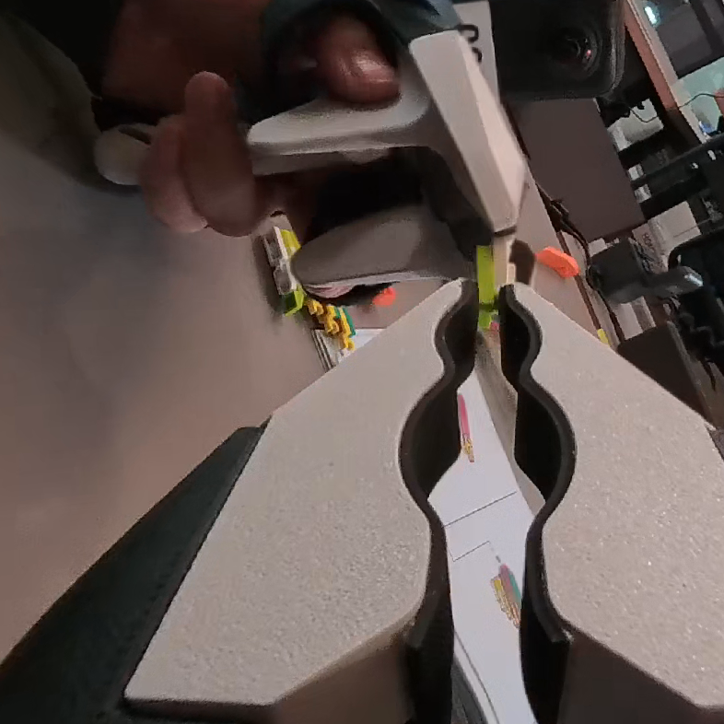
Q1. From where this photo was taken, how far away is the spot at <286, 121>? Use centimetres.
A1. approx. 19.3 centimetres

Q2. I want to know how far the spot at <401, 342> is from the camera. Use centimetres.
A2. approx. 11.5 centimetres

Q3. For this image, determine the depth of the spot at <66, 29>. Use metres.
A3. approx. 0.255 metres

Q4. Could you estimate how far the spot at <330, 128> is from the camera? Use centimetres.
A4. approx. 18.4 centimetres

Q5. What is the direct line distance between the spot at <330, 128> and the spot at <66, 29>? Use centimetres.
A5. approx. 12.1 centimetres

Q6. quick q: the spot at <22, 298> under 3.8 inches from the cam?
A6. no

